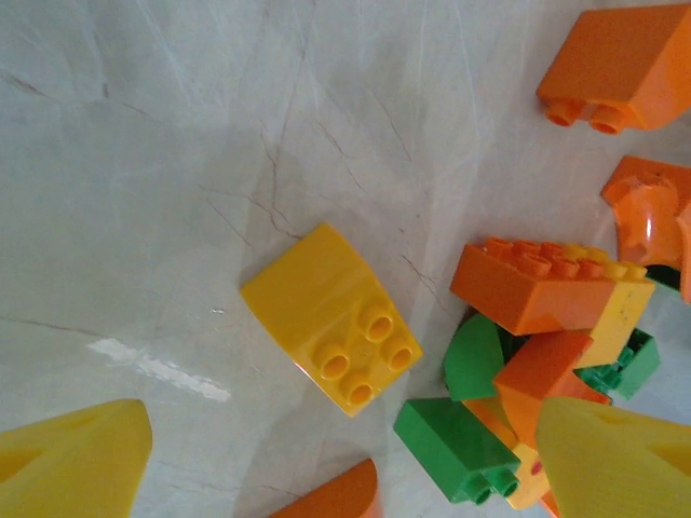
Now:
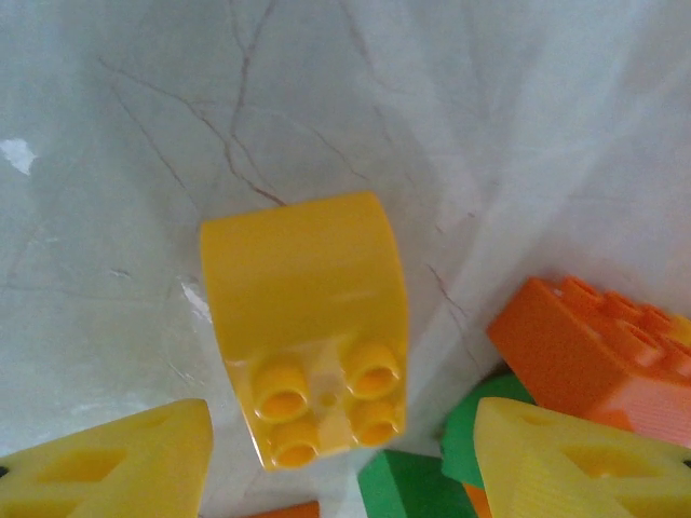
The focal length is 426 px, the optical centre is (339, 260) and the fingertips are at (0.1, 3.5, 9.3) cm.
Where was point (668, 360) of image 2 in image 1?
[556, 268]
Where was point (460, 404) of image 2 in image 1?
[449, 347]
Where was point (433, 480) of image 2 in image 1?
[448, 416]
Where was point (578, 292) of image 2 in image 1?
[497, 246]
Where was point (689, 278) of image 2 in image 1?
[565, 217]
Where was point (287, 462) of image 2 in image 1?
[357, 400]
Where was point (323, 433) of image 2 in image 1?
[371, 374]
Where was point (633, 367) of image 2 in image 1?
[536, 278]
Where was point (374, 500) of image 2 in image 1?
[411, 433]
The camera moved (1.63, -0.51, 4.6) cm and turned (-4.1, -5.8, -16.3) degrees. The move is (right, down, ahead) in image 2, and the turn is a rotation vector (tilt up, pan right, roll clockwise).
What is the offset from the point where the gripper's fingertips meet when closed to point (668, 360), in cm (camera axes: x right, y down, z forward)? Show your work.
Same point in image 1: (556, 268)
Lens distortion: small
With the camera's turn undone = (556, 268) rotated by (4.1, 5.8, 16.3) degrees = (604, 308)
Parallax in x = 604 − 668 = -64 px
Pixels from centre = 604 − 339 = 265 px
Depth = (focal length × move right − pixels from centre × move ahead) / parallax = (426 × 1.63 − 265 × 4.6) / (-64) = (694.38 − 1219) / (-64) = -524.62 / (-64) = 8.2 cm
Right of the camera ≈ 6.5 cm
Down from the camera ≈ 2.0 cm
From the fingertips = (right, down, depth) − fingertips = (6.5, 2.0, 8.2) − (0.1, 3.5, 9.3) = (6.4, -1.5, -1.1) cm
Between the fingers? no
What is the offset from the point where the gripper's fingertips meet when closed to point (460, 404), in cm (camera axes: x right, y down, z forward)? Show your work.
Same point in image 1: (449, 347)
Lens distortion: small
With the camera's turn undone = (449, 347) rotated by (4.1, 5.8, 16.3) degrees = (468, 352)
Parallax in y = 352 − 404 = -52 px
Pixels from centre = 352 − 260 = 92 px
Depth = (focal length × move down − pixels from centre × move ahead) / parallax = (426 × (-0.51) − 92 × 4.6) / (-52) = (-217.26 − 423.2) / (-52) = -640.46 / (-52) = 12.3 cm
Right of the camera = (x − centre x) × depth / focal length = (460 − 339) × 12.3 / 426 = 3.5 cm
Down from the camera = (y − centre y) × depth / focal length = (404 − 260) × 12.3 / 426 = 4.2 cm
From the fingertips = (right, down, depth) − fingertips = (3.5, 4.2, 12.3) − (0.1, 3.5, 9.3) = (3.4, 0.7, 3.0) cm
Between the fingers? no
